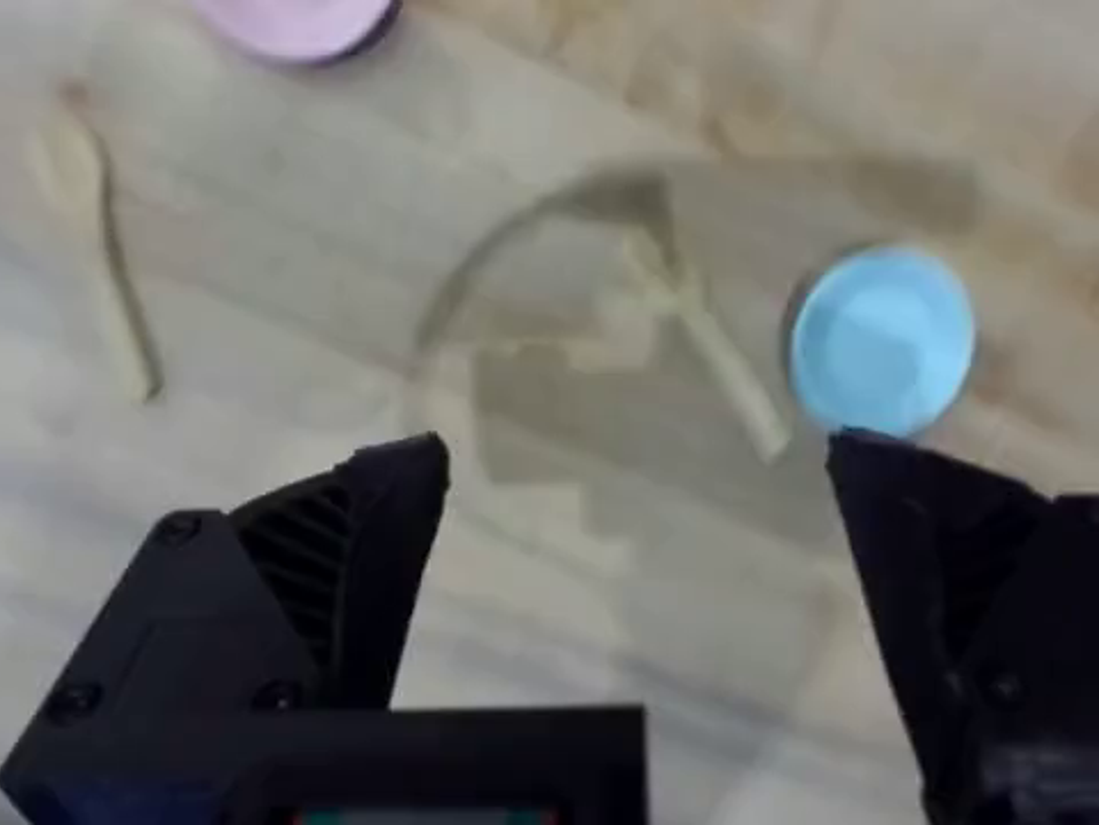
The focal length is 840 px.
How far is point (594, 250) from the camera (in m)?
0.351
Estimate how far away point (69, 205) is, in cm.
33.1
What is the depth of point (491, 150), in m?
0.340
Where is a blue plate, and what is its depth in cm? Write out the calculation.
Location: (884, 319)
Opposite edges: (791, 342), (974, 342)
Span in the image = 974 - 791 = 183 px
Real span ≈ 8.0 cm
Distance = focal length * real span / span in the image = 840 * 8.0 / 183 = 36.7 cm
